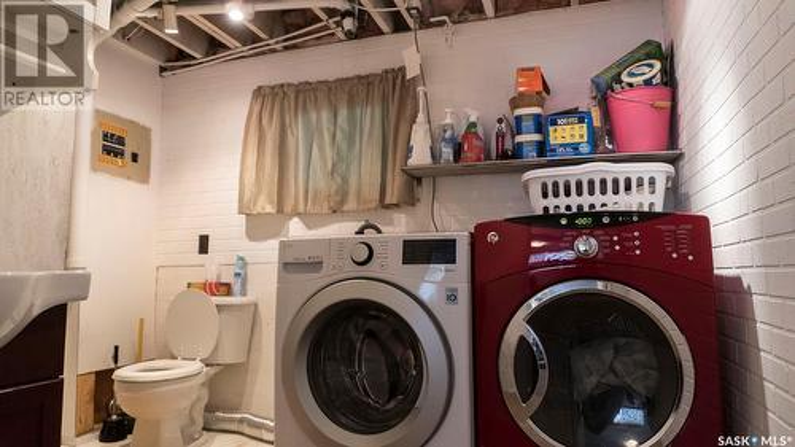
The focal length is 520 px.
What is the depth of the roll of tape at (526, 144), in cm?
245.9
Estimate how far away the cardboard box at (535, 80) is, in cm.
249.6
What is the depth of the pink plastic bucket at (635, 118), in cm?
229.5
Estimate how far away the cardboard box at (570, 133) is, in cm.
238.1
